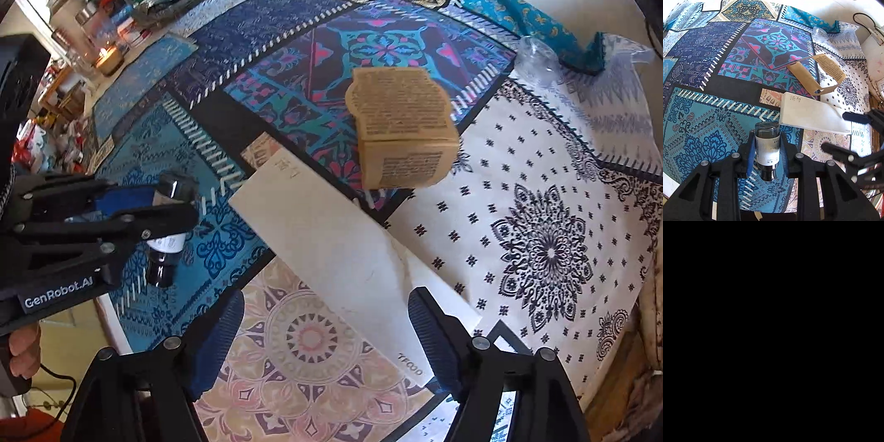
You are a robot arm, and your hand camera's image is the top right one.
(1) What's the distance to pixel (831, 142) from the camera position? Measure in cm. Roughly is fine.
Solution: 17 centimetres, roughly.
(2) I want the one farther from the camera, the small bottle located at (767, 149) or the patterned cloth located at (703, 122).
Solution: The patterned cloth is deeper.
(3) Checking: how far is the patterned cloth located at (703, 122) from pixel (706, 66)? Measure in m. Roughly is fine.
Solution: Roughly 0.11 metres.
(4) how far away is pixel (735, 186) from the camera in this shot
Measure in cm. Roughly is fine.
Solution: 5 centimetres from the camera.
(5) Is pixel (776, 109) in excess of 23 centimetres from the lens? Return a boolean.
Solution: false
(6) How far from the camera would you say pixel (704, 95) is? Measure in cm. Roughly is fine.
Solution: Roughly 14 centimetres from the viewpoint.
